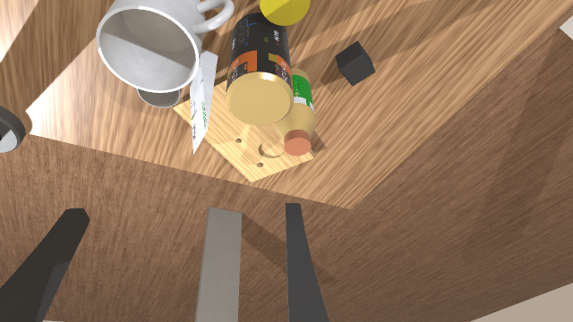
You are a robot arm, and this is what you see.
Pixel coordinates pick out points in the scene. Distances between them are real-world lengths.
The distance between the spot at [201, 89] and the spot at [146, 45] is 9.4 centimeters.
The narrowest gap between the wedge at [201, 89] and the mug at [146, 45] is 0.7 centimeters.
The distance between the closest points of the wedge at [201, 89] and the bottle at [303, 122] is 7.7 centimeters.
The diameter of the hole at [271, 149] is 4.2 centimeters.
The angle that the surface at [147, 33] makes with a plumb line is 90°.
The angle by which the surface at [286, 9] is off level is 0°.
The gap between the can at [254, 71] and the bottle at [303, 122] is 2.0 centimeters.
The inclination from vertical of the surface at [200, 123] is 10°.
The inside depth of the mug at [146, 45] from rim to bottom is 7.2 centimeters.
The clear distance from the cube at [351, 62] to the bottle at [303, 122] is 4.3 centimeters.
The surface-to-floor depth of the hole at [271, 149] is 0.4 centimeters.
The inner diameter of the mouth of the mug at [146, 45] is 8.8 centimeters.
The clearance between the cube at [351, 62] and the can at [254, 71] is 6.3 centimeters.
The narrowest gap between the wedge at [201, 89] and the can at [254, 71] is 2.5 centimeters.
